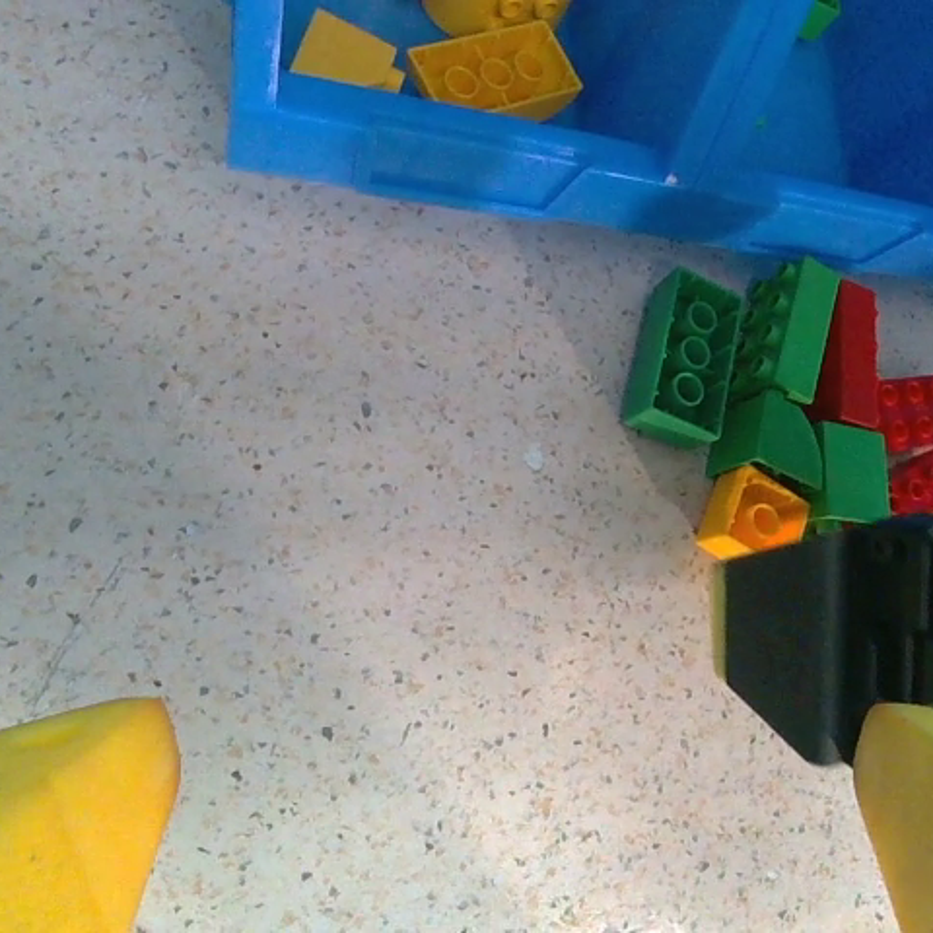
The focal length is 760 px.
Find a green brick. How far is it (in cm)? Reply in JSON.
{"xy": [691, 325], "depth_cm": 29.2}
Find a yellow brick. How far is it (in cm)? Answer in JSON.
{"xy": [514, 72], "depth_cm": 28.6}
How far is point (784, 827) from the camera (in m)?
0.28
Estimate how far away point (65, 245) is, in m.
0.24
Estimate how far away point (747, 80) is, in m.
0.23
